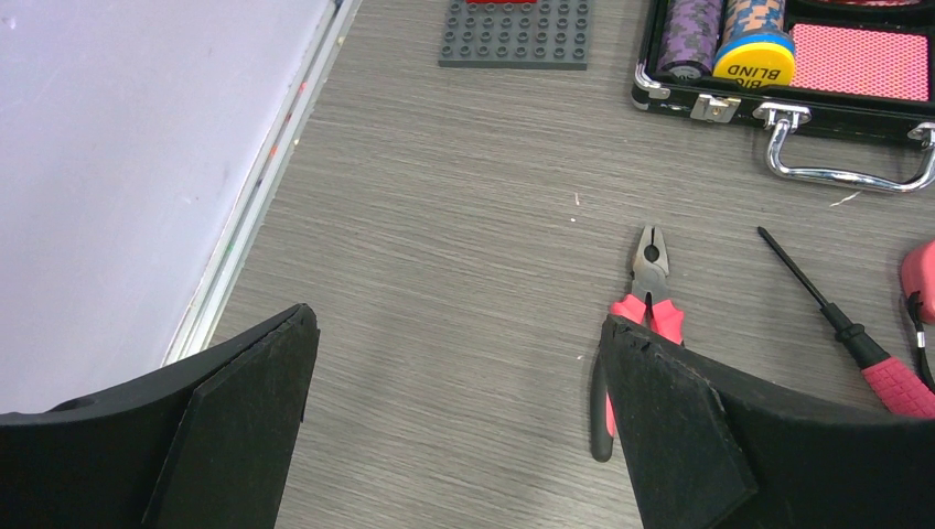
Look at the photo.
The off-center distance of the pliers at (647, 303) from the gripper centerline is 124 mm to the right.
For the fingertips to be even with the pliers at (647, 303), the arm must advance 103 mm.
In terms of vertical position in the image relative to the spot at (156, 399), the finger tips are further up.
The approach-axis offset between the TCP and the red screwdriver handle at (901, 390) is 37 mm.
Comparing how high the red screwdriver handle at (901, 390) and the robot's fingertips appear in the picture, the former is lower.
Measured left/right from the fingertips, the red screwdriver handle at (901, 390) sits 254 mm to the right.
